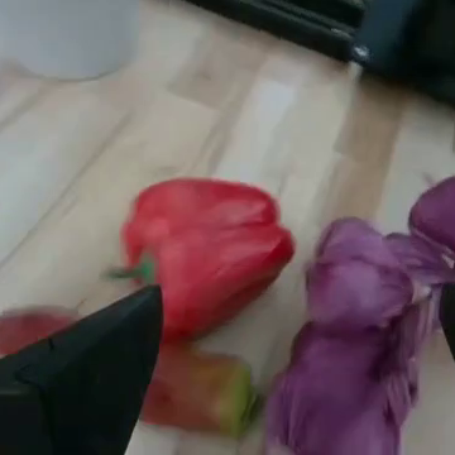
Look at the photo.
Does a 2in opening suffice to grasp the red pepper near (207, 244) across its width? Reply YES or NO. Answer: NO
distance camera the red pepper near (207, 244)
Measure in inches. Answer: 7.0
